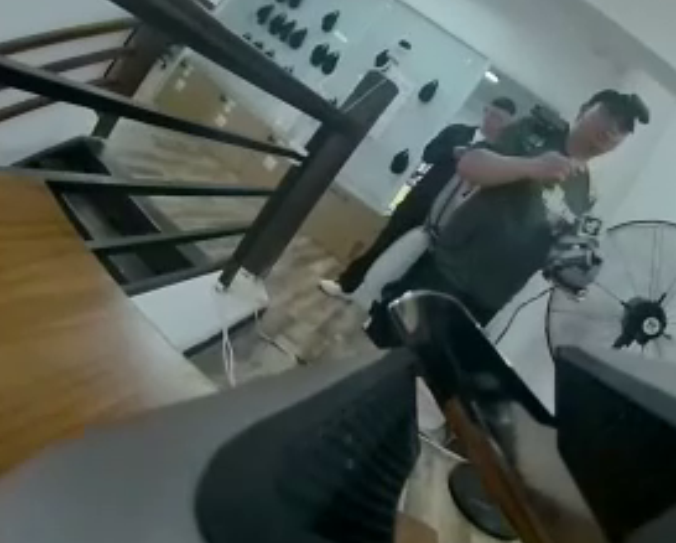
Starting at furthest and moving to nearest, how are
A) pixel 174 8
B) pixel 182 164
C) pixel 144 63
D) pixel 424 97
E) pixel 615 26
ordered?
1. pixel 424 97
2. pixel 182 164
3. pixel 144 63
4. pixel 615 26
5. pixel 174 8

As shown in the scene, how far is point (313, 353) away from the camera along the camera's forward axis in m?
1.942

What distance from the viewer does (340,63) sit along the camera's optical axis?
3.298 meters

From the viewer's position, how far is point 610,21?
43.06 inches

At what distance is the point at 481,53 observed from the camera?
2.857 m

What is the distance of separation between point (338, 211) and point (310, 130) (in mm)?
849

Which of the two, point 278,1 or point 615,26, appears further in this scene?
point 278,1

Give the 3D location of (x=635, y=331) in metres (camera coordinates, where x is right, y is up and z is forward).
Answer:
(1.054, -0.289, 1.121)

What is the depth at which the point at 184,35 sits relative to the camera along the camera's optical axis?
0.631m

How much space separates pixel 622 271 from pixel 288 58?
3.500m

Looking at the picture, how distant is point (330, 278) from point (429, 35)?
239.9 cm

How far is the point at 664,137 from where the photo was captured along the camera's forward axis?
3.762 ft

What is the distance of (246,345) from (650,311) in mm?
1610

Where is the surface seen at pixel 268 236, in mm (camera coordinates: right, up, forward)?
(-300, 144, 1705)

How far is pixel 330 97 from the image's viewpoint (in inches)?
133.01

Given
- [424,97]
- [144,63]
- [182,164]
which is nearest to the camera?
[144,63]

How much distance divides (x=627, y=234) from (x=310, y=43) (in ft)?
11.076

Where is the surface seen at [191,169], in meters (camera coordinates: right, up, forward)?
(-1.091, 0.687, 2.791)

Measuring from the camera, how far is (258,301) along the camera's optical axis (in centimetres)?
183.6

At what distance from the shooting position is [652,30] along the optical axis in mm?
1020

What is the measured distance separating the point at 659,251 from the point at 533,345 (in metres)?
0.695

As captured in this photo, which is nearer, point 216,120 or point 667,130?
point 667,130

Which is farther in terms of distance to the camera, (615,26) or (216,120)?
(216,120)
